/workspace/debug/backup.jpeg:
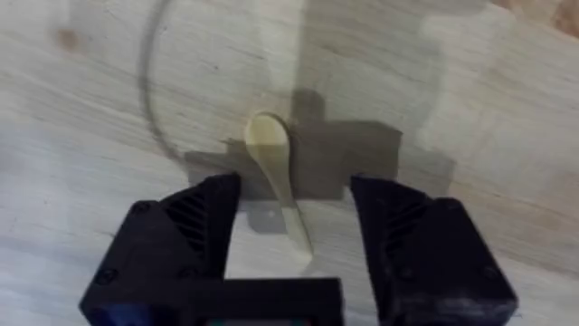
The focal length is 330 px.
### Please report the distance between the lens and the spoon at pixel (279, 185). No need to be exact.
Along the camera's viewing axis, the spoon at pixel (279, 185) is 20 cm out.

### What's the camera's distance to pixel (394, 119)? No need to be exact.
Pixel (394, 119) is at a depth of 18 cm.

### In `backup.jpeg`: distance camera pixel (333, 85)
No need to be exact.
Measured from the camera, pixel (333, 85) is 18 cm away.

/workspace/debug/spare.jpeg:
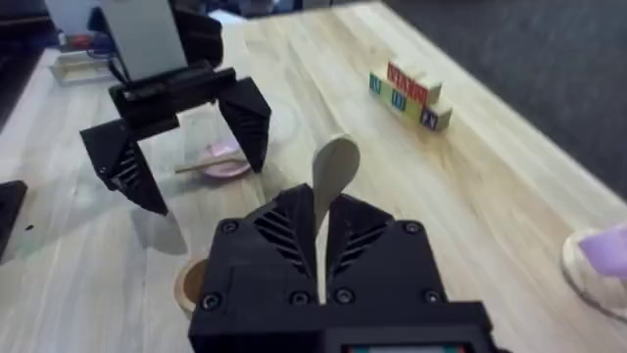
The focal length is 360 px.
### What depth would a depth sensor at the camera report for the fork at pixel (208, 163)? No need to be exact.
The estimated depth of the fork at pixel (208, 163) from the camera is 47 cm.

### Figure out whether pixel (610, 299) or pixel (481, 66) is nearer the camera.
Measured from the camera, the closer of pixel (481, 66) and pixel (610, 299) is pixel (610, 299).

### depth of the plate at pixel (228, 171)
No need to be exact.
From the viewpoint of this photo, the plate at pixel (228, 171) is 46 cm away.

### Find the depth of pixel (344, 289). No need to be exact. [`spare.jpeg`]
In camera coordinates, pixel (344, 289) has a depth of 11 cm.

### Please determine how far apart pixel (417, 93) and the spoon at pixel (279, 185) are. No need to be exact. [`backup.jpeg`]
Straight-line distance, pixel (417, 93) to the spoon at pixel (279, 185): 9 cm.

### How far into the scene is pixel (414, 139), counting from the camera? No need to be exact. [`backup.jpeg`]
The camera sees pixel (414, 139) at a depth of 19 cm.

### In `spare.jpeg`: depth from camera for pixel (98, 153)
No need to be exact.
Looking through the camera, pixel (98, 153) is about 33 cm away.

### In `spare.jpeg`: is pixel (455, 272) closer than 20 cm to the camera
No.

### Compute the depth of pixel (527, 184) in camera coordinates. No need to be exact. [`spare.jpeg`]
The scene depth at pixel (527, 184) is 45 cm.

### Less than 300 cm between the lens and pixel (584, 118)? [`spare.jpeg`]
Yes.

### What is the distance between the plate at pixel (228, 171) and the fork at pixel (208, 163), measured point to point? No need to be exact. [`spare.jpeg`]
Measured point to point, the plate at pixel (228, 171) and the fork at pixel (208, 163) are 3 cm apart.

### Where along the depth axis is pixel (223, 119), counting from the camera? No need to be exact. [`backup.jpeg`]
The depth of pixel (223, 119) is 19 cm.

